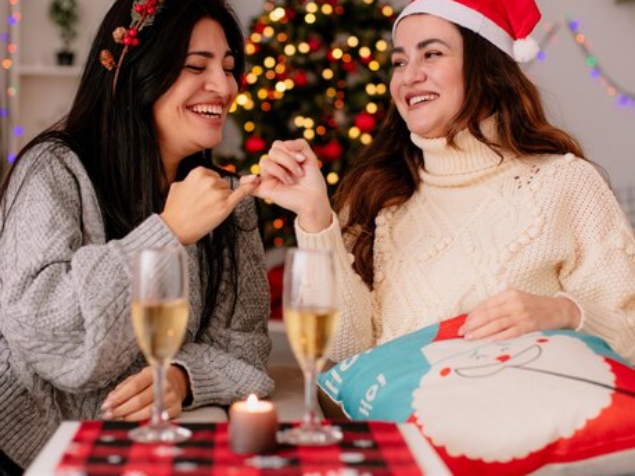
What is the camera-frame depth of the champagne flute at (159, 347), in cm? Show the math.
Edges: (159, 247), (159, 442)
Real size parallel to the image plane ≈ 21.3 cm
Apparent size = 442 − 247 = 195 px
Focal length ≈ 990 px
Distance = focal length × real size / apparent size = 990 × 21.3 / 195 = 108.1 cm
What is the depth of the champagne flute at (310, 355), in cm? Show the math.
Edges: (309, 249), (309, 446)
Real size parallel to the image plane ≈ 21.8 cm
Apparent size = 446 − 249 = 197 px
Distance = focal length × real size / apparent size = 990 × 21.8 / 197 = 109.6 cm
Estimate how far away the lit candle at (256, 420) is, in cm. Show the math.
Edges: (252, 393), (252, 454)
Real size parallel to the image plane ≈ 6.5 cm
Apparent size = 454 − 393 = 61 px
Distance = focal length × real size / apparent size = 990 × 6.5 / 61 = 105.5 cm
